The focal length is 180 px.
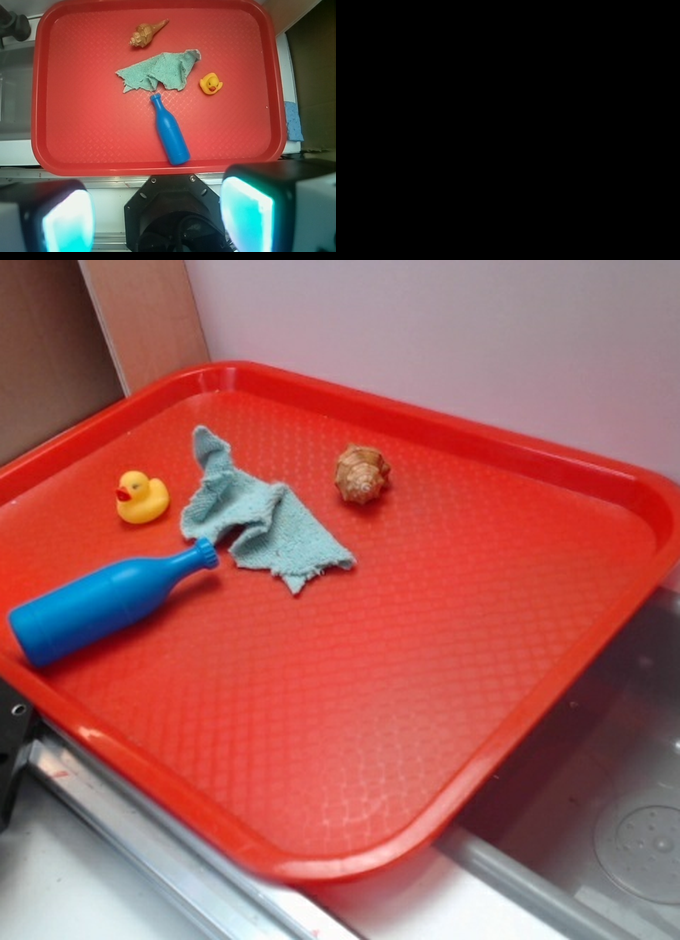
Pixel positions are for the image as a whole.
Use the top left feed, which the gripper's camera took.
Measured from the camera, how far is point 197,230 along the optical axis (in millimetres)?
192

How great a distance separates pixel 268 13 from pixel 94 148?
0.38 m

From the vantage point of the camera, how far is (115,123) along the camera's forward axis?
0.911 ft

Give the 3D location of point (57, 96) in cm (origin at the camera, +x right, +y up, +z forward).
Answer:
(-18.0, 4.8, 27.4)

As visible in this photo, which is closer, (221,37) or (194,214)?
(194,214)

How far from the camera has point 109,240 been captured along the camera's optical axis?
0.27 meters

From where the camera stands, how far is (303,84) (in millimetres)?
298

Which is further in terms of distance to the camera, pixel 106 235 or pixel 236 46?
pixel 236 46

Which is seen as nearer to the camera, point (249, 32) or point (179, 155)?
point (179, 155)

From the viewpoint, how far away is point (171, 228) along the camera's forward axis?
0.19 meters

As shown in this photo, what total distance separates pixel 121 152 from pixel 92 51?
0.17 m

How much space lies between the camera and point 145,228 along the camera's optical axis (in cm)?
19.5

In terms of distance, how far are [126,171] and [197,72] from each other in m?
0.20

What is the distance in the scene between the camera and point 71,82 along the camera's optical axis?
0.910 ft

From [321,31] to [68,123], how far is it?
0.42 m

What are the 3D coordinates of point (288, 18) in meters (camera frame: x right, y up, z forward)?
(0.190, 0.167, 0.261)

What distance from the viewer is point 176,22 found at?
29.6 cm
